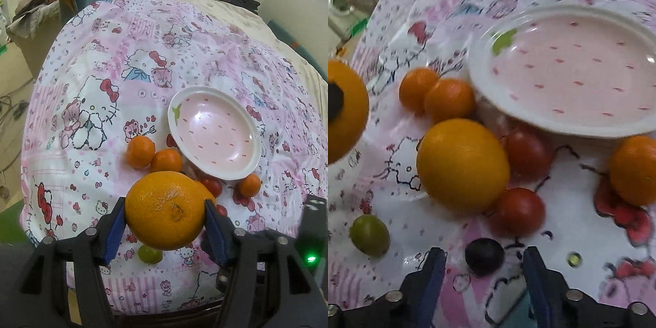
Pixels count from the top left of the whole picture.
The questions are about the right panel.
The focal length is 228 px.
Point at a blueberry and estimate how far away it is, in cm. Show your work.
Position in the image: (484, 256)
Edges: (466, 264), (503, 248)
Size in the image = √((503 - 466)² + (264 - 248)²) = 40 px
True size ≈ 2.4 cm
Distance = focal length · true size / size in the image = 228 · 2.4 / 40 = 13.7 cm
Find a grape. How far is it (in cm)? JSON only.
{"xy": [370, 234], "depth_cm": 14.9}
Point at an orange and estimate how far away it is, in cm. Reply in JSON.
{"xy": [462, 166], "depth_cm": 12.4}
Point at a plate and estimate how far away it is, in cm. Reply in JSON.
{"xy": [573, 69], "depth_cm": 17.7}
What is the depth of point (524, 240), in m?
0.139
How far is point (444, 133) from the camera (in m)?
0.132
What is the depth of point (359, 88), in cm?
9.3
